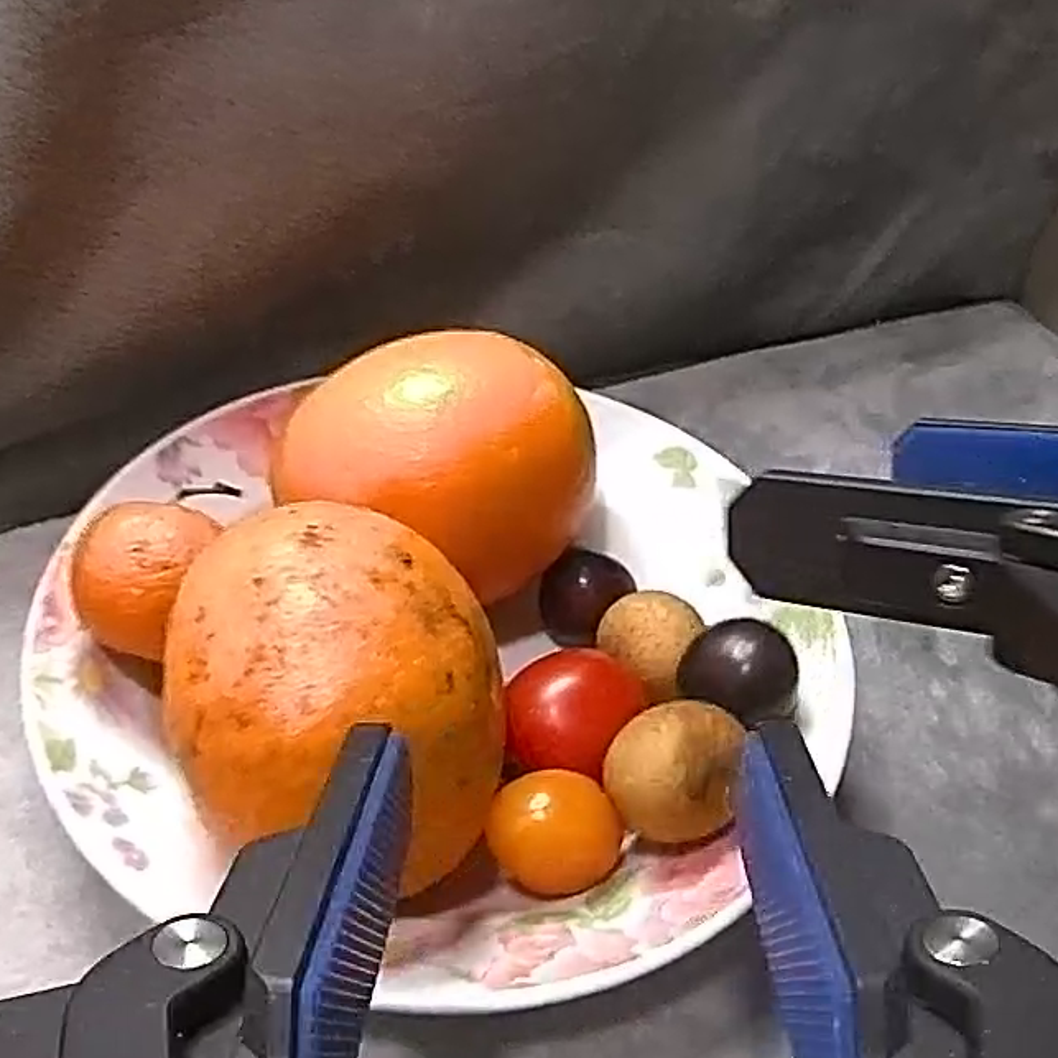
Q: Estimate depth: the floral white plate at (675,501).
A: 26.1 centimeters or so.
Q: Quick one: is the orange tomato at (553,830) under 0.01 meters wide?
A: No.
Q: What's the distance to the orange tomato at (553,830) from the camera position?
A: It's about 17.4 centimeters away.
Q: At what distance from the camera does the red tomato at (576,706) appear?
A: The depth is 19.8 centimeters.
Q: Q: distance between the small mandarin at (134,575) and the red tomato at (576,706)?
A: That's roughly 9.1 centimeters.
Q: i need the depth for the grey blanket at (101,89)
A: The grey blanket at (101,89) sits about 19.9 centimeters away.
